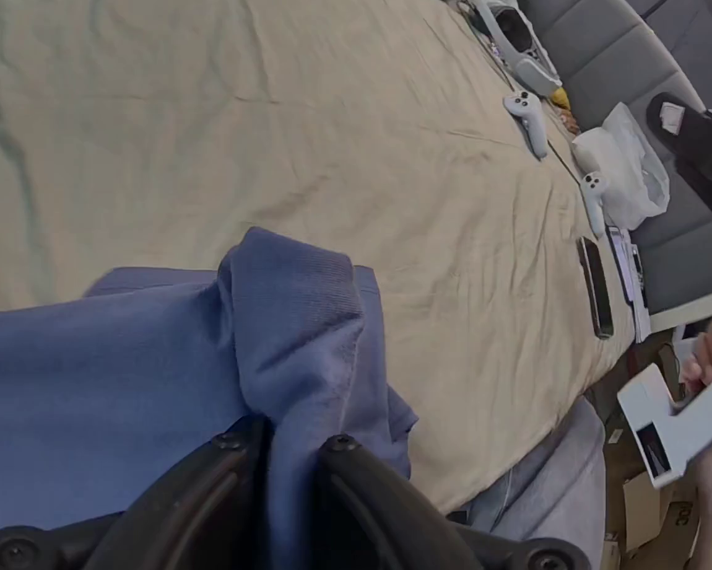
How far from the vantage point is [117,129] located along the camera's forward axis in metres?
0.19

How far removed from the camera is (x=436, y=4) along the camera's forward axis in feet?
2.02

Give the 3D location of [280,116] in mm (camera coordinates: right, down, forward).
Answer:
(-60, -145, 272)

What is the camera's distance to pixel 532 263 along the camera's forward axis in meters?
0.41

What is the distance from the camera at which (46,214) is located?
154 millimetres

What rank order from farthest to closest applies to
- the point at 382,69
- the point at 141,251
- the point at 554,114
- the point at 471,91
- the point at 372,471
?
the point at 554,114 > the point at 471,91 > the point at 382,69 > the point at 141,251 > the point at 372,471

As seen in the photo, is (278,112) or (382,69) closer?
(278,112)

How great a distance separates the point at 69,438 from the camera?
124mm

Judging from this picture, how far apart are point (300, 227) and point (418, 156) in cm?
17.3

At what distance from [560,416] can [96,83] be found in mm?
569

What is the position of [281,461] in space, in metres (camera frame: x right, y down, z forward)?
(-0.019, 0.048, 0.086)

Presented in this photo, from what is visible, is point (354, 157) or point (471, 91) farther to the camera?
point (471, 91)

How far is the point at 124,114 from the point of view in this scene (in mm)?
199

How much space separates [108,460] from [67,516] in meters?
0.04

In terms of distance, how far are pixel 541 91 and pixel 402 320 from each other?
28.08 inches

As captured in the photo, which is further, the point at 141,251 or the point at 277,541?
the point at 141,251

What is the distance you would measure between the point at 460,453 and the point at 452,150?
1.048 ft

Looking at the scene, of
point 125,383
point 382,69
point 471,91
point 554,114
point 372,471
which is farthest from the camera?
point 554,114

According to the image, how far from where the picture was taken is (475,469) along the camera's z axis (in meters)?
0.27

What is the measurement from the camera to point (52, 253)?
0.500 ft

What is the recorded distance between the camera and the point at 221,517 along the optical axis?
65 millimetres

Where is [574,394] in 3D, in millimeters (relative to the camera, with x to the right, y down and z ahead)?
(285, 139, 388)

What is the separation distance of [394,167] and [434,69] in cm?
25.7
